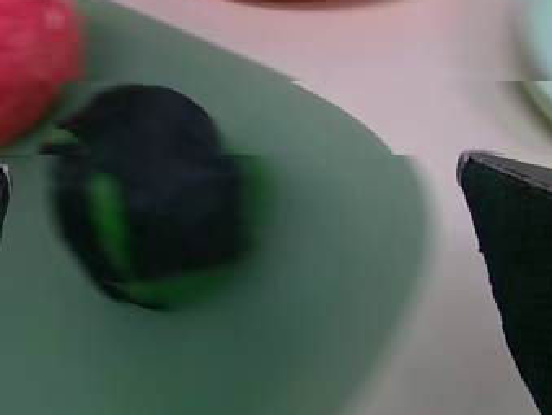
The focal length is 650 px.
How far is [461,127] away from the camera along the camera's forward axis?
9.62 inches

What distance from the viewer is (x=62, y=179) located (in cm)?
16.3

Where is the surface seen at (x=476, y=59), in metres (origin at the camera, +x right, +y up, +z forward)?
(0.080, 0.060, 0.270)

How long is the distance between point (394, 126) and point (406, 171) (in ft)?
0.080

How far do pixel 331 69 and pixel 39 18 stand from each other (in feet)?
0.394

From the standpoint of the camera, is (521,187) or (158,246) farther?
(158,246)

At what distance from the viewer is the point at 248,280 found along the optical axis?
20.0 cm

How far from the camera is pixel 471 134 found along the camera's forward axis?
24.2 cm

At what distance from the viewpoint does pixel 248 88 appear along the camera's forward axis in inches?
10.18

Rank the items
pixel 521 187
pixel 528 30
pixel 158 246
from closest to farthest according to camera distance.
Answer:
pixel 521 187 < pixel 158 246 < pixel 528 30

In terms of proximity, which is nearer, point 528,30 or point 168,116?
point 168,116

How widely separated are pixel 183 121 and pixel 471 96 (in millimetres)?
132

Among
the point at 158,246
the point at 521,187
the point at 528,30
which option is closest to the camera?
the point at 521,187

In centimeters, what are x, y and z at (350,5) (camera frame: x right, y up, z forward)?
(3.5, 9.4, 30.0)

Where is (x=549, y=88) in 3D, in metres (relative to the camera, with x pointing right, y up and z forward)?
(0.095, 0.043, 0.240)

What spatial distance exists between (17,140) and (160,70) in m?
0.068

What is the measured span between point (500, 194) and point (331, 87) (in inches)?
6.82

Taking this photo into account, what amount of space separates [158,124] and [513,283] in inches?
4.01

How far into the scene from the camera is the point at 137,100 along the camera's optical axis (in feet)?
0.561

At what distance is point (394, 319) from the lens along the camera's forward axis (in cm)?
19.0

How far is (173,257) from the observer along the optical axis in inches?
6.57

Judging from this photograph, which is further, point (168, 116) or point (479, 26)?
point (479, 26)

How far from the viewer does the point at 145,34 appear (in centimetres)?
28.7
